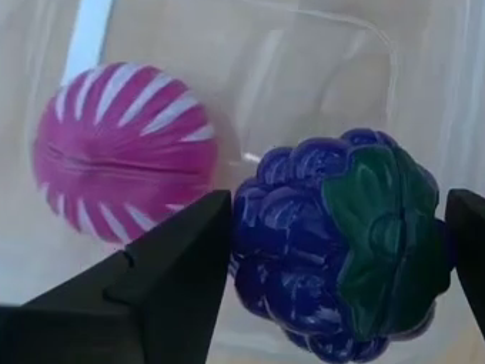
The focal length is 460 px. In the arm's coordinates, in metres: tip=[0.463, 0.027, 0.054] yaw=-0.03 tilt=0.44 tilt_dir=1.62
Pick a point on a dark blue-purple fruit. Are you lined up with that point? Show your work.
Dark blue-purple fruit: pixel (338, 244)
Going straight down, the gripper lands at: (344, 214)
Gap right in the image ≈ -0.002 m
Gap up in the image ≈ -0.004 m
Image right, in the arm's axes = (cos(yaw), sin(yaw)) = (cos(-0.03), sin(-0.03)) = (1.000, -0.030)
Image up, in the arm's axes = (-sin(yaw), cos(yaw)) = (0.030, 1.000)
Move = gap right * image right + gap up * image up = -0.002 * (1.000, -0.030) + (-0.004) * (0.030, 1.000) = (-0.002, -0.004) m
Goal = tip + move = (0.463, 0.027) + (-0.002, -0.004) = (0.461, 0.023) m
Distance to move = sqrt((-0.002)^2 + (-0.004)^2) = 0.004 m
Lined up (within 0.02 m)? 0.004 < 0.02, so yes
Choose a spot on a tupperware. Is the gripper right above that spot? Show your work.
Tupperware: pixel (468, 43)
Going straight down, the gripper lands at: (344, 214)
Gap right in the image ≈ 0.048 m
Gap up in the image ≈ 0.056 m
Image right, in the arm's axes = (cos(yaw), sin(yaw)) = (cos(-0.03), sin(-0.03)) = (1.000, -0.030)
Image up, in the arm's axes = (-sin(yaw), cos(yaw)) = (0.030, 1.000)
Move = gap right * image right + gap up * image up = 0.048 * (1.000, -0.030) + 0.056 * (0.030, 1.000) = (0.050, 0.055) m
Goal = tip + move = (0.463, 0.027) + (0.050, 0.055) = (0.513, 0.082) m
Distance to move = sqrt(0.050^2 + 0.055^2) = 0.074 m
Lined up (within 0.02 m)? 0.074 >= 0.02, so no
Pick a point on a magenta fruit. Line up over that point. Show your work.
Magenta fruit: pixel (124, 154)
Going straight down, the gripper lands at: (344, 214)
Gap right in the image ≈ -0.065 m
Gap up in the image ≈ 0.016 m
Image right, in the arm's axes = (cos(yaw), sin(yaw)) = (cos(-0.03), sin(-0.03)) = (1.000, -0.030)
Image up, in the arm's axes = (-sin(yaw), cos(yaw)) = (0.030, 1.000)
Move = gap right * image right + gap up * image up = -0.065 * (1.000, -0.030) + 0.016 * (0.030, 1.000) = (-0.065, 0.018) m
Goal = tip + move = (0.463, 0.027) + (-0.065, 0.018) = (0.398, 0.045) m
Distance to move = sqrt((-0.065)^2 + 0.018^2) = 0.067 m
Lined up before moving (within 0.02 m)? 0.067 >= 0.02, so no
